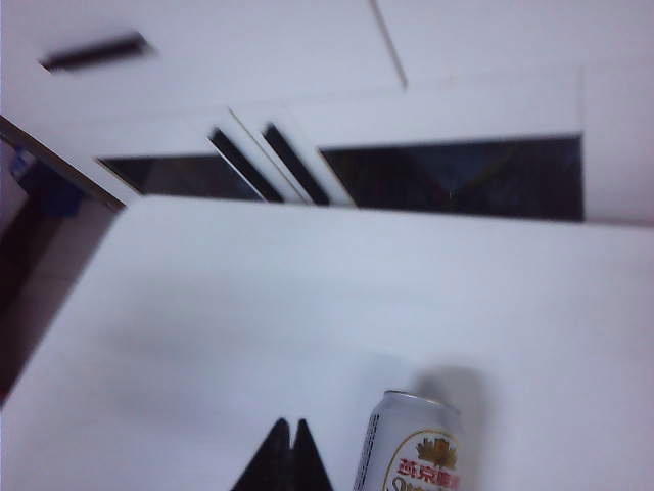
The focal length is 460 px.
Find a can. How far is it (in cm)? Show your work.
Pixel: (410, 454)
Edge pixels: (365, 440), (459, 444)
Span in the image = √((459 − 365)² + (444 − 440)²) = 94 px
True span ≈ 5.9 cm
Depth = focal length × true span / span in the image = 460 × 5.9 / 94 = 28.9 cm
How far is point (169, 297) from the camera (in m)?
0.540
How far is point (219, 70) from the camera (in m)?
0.445
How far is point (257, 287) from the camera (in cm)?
49.1
